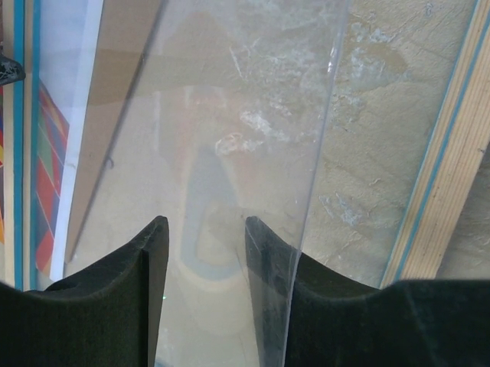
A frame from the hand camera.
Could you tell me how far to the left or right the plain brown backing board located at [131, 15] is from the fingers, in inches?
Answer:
left: 2.1
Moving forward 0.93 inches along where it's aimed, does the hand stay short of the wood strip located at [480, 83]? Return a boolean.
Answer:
True
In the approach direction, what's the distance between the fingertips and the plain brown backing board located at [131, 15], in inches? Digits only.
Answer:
6.2
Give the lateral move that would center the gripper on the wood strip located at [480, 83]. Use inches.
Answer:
right: 4.9
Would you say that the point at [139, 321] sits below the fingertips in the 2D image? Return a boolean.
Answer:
True
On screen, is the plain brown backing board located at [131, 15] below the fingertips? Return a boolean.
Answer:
False
